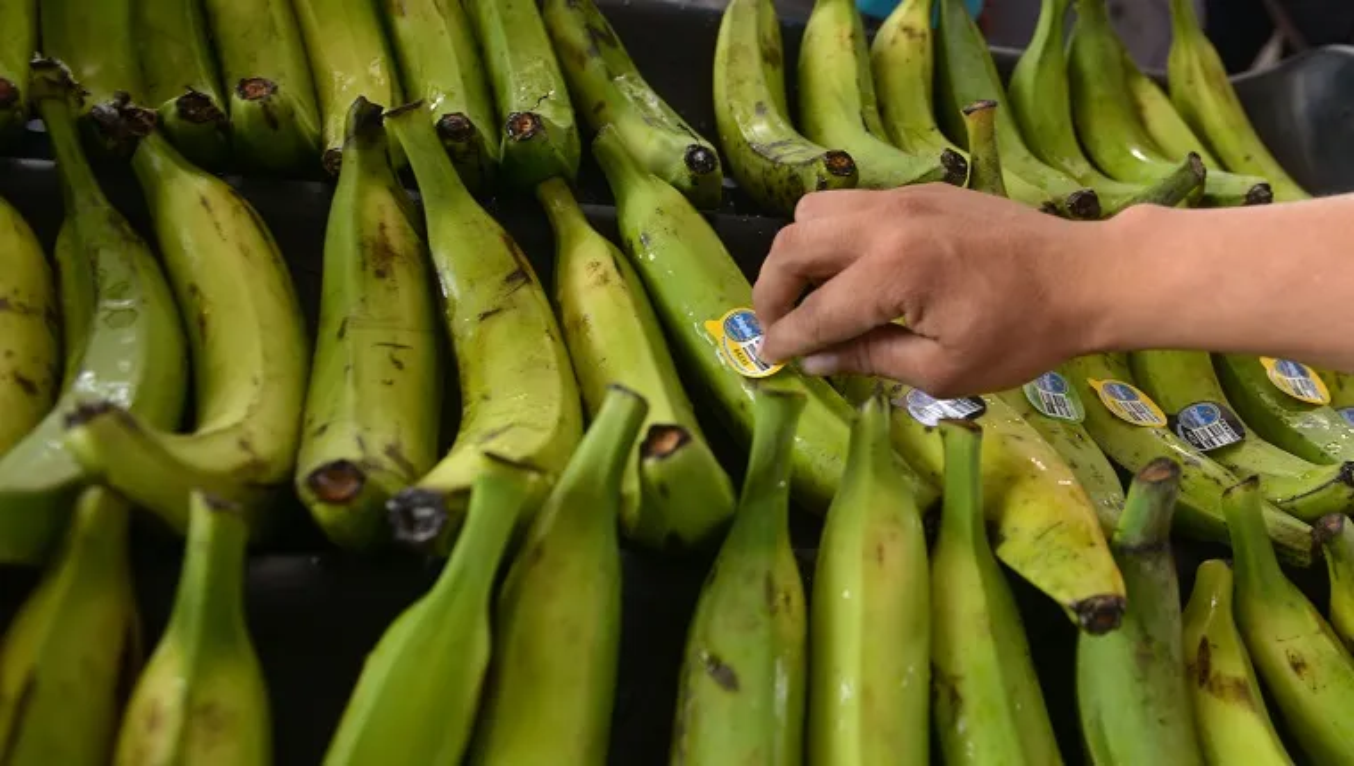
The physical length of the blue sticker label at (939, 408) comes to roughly 3.6 centimetres.
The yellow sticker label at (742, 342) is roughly 1.9 centimetres across.
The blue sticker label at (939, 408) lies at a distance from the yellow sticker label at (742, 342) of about 8.2 centimetres.
